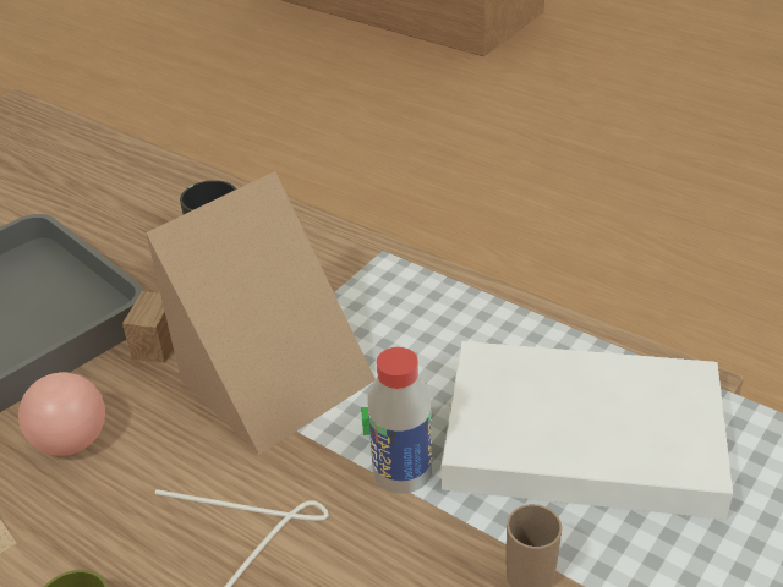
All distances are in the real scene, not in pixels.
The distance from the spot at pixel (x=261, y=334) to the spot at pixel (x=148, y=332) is 0.121 metres.
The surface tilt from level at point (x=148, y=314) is 0 deg.
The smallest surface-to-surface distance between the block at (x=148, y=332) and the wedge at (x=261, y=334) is 0.030 metres.
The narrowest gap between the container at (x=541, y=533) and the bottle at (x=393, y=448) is 0.093 metres.
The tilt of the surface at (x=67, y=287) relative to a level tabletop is 0 deg.
